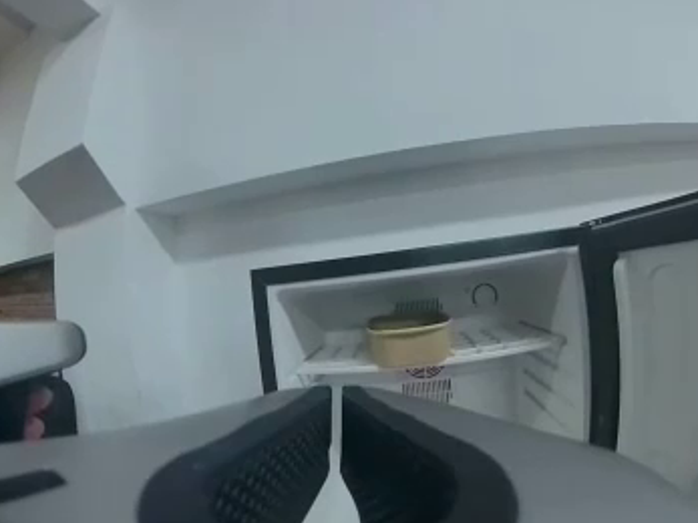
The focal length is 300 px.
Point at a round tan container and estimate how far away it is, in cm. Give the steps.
Pixel: (403, 340)
Endpoints: (369, 342), (449, 338)
Size in pixels = √((449 - 369)² + (342 - 338)²) = 80 px
Real size ≈ 10.1 cm
Depth = focal length × real size / size in pixels = 300 × 10.1 / 80 = 37.9 cm
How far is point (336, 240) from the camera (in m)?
0.79
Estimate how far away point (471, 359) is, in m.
0.33
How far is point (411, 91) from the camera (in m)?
0.64
